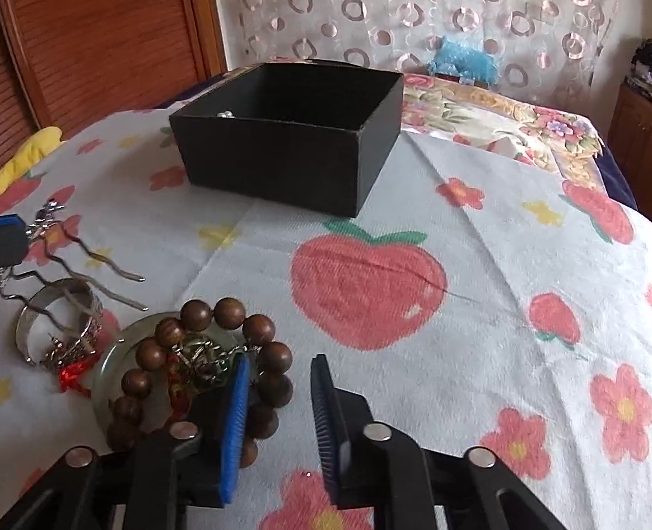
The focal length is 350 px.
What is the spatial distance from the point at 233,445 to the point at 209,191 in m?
0.189

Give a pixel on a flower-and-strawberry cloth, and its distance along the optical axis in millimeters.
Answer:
(450, 351), 143 millimeters

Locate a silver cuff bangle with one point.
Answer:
(58,306)

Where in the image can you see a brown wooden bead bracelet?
(265, 334)

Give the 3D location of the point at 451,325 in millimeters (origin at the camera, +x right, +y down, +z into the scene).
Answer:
(59, 27, 152)

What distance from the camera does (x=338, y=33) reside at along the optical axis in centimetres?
170.7

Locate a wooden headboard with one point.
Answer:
(58,15)

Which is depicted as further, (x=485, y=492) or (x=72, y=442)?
(x=72, y=442)

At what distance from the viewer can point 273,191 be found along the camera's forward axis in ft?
0.684

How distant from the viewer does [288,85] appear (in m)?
0.272

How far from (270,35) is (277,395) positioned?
7.520ft

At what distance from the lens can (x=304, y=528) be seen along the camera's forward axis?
94 mm

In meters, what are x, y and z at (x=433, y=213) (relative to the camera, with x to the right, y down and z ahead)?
(0.067, -0.032, 0.207)

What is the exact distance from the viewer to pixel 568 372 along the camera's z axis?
0.131 metres

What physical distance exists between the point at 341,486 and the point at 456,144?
0.281 meters

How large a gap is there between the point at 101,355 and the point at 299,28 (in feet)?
7.179

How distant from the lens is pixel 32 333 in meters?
0.143

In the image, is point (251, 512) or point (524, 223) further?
point (524, 223)

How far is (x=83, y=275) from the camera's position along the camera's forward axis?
0.175m

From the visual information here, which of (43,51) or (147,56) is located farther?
(147,56)

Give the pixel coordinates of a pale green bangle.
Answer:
(108, 368)

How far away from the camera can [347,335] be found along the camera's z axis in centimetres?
14.9
